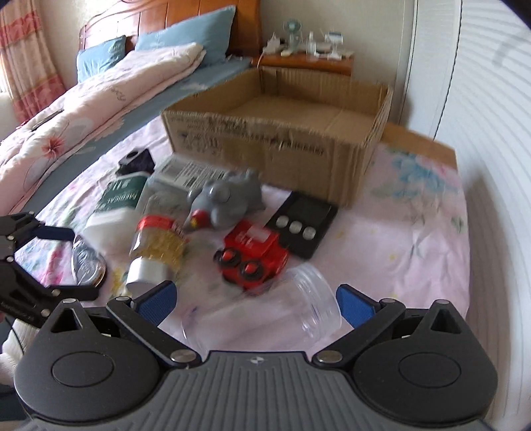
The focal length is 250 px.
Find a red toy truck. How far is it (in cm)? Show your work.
Pixel: (251, 258)
Edges: (235, 283), (268, 229)
Size in pixels = √((268 - 235)² + (283 - 229)²) = 63 px
True size ≈ 5.1 cm
Depth = focal length · true size / size in pixels = 250 · 5.1 / 63 = 20.2 cm
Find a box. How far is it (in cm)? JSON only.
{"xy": [216, 126], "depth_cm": 25.0}
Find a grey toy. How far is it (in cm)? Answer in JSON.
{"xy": [218, 204], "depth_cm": 19.0}
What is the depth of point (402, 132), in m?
0.348
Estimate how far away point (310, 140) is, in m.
0.205
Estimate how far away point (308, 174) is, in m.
0.234
